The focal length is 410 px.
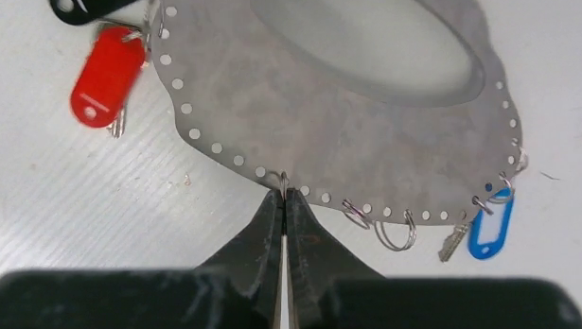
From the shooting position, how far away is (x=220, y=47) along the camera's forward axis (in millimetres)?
173

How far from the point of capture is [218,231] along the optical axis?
0.217 m

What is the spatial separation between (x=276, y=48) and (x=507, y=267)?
0.190m

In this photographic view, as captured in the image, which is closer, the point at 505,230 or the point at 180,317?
the point at 180,317

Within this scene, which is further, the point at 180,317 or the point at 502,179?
the point at 502,179

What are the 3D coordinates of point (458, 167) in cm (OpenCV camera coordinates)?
(8.5, 0.2, 20.7)

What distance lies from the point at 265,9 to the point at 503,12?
4.58 inches

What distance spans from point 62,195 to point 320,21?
0.150 meters

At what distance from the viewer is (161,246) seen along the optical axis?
0.216 metres

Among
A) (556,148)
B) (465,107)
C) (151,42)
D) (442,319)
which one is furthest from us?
(556,148)

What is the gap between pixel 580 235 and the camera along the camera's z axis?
0.811ft

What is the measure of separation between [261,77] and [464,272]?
0.556 feet

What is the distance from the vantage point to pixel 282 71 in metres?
0.181

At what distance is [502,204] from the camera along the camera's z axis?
9.06 inches

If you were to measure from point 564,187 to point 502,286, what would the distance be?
0.804 feet

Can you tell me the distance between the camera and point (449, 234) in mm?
235

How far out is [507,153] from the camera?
213 millimetres

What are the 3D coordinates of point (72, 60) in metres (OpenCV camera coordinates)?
(-0.098, -0.047, 0.180)

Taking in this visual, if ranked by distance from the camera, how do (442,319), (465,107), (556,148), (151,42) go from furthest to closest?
(556,148), (465,107), (151,42), (442,319)

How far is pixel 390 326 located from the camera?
0.031 meters

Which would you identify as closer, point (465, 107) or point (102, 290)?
point (102, 290)

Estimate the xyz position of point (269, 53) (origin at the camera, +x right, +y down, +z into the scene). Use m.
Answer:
(-0.010, -0.049, 0.180)

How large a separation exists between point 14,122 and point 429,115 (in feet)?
0.642
